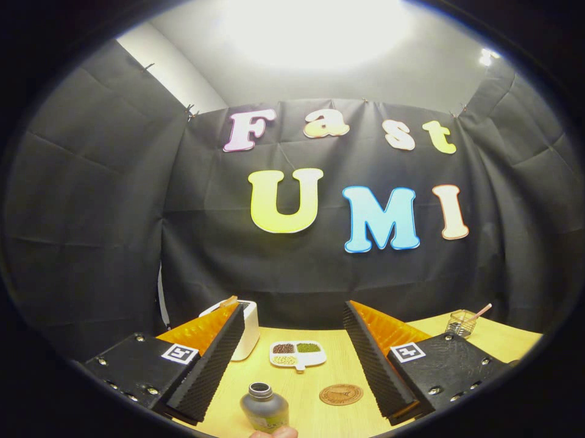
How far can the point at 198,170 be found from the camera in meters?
0.821

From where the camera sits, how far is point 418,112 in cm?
85.1

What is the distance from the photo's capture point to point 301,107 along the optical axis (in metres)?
0.893

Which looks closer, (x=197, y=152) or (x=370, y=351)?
(x=370, y=351)

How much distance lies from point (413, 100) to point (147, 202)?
8.593 ft

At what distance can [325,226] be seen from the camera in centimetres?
72.2

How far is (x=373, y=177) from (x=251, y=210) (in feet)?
1.684

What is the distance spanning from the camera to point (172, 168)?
83.8cm

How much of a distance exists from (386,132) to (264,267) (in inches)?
35.25

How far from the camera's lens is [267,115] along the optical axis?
0.895 m

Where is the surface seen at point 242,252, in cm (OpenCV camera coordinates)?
(-18.7, 14.0, 71.5)

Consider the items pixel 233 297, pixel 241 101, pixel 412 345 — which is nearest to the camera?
pixel 412 345

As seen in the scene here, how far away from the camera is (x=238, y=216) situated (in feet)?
2.458

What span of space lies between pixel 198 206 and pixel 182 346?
79.3cm

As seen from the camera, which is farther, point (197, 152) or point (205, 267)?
point (197, 152)

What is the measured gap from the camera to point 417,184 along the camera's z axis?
0.740 m

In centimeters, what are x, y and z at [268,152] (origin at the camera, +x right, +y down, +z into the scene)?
(-10.5, -33.0, 82.2)

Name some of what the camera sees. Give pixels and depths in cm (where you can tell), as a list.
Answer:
- black cloth wall (100, 231)
- desk (338, 371): 32.6 cm
